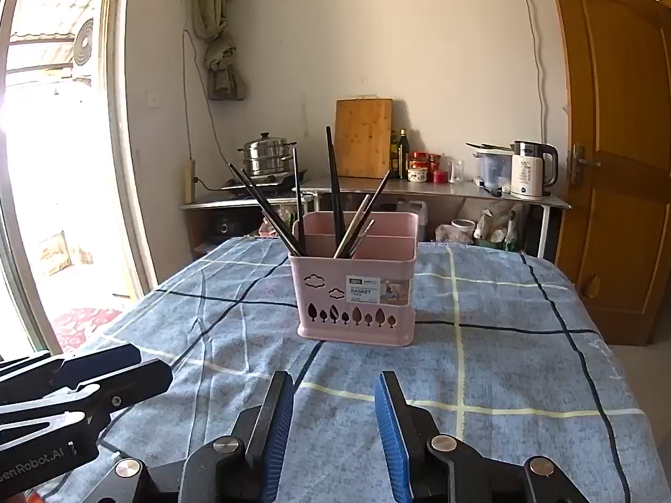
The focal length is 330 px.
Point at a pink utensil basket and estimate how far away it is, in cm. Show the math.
Location: (349, 300)
Edge pixels: (293, 275), (412, 279)
Span in the image = sqrt((412 - 293)^2 + (279 - 275)^2) = 119 px
Physical span ≈ 14.0 cm
Distance from the camera = focal length * physical span / span in the image = 330 * 14.0 / 119 = 38.8 cm
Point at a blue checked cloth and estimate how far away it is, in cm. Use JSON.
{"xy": [510, 365], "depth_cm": 33.0}
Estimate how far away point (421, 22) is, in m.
1.242
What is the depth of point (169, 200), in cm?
150.3
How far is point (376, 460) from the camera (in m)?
0.252
